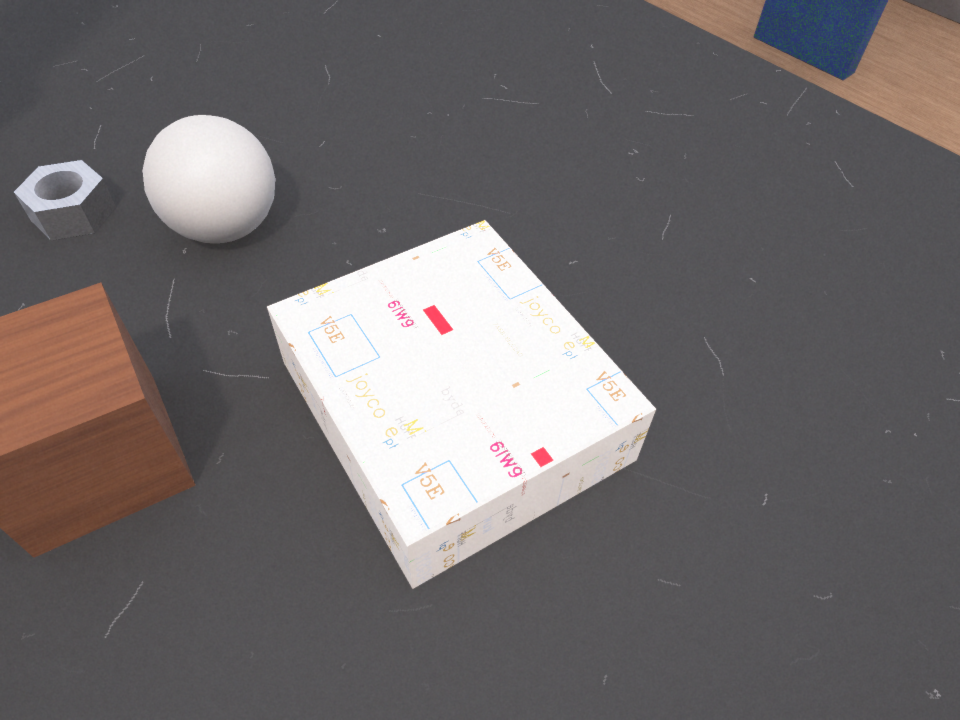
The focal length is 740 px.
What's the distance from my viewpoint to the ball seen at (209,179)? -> Roughly 234 mm.
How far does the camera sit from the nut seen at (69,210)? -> Roughly 257 mm.
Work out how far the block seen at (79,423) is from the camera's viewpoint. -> Roughly 168 mm.
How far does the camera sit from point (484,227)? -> Roughly 233 mm.
